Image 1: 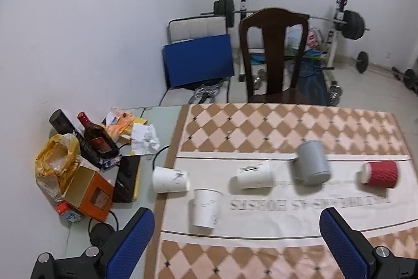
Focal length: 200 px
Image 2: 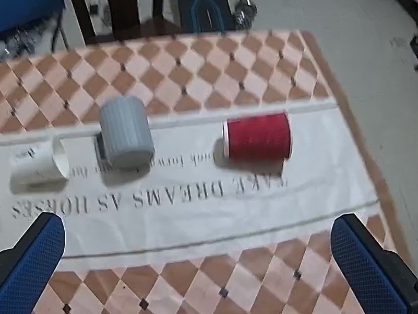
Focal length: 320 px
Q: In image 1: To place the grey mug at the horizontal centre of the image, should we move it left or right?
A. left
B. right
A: A
